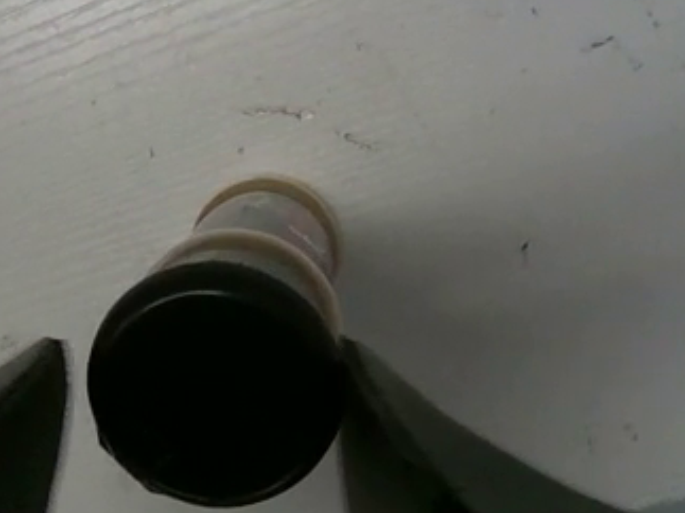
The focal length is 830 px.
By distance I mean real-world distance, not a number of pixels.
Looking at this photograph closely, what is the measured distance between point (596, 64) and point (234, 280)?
13.5cm

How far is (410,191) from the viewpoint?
0.740ft

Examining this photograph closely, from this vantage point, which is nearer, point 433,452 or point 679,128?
point 433,452

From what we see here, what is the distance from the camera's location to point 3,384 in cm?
11.2

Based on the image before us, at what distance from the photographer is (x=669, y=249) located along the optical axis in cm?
23.0

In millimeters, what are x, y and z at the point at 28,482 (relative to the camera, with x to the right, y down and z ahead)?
(-46, 33, 116)

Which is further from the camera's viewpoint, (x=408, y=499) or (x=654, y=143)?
(x=654, y=143)

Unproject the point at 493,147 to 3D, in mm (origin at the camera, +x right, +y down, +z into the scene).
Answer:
(38, -28, 223)

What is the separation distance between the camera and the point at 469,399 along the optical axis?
0.239m

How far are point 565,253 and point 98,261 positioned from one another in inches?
5.02

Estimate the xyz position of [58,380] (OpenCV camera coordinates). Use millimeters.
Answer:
(-48, 21, 135)

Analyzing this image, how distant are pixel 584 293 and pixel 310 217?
7.9cm

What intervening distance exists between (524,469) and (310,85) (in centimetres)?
14.6

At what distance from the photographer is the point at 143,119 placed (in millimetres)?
220

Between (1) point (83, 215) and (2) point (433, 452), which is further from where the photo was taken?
(1) point (83, 215)

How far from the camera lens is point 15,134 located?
220 millimetres

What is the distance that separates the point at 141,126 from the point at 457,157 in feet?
0.277

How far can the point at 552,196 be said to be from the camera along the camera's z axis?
0.742 feet

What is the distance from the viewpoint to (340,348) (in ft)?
0.442

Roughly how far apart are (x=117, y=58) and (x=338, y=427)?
0.130 m

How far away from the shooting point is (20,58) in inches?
8.48
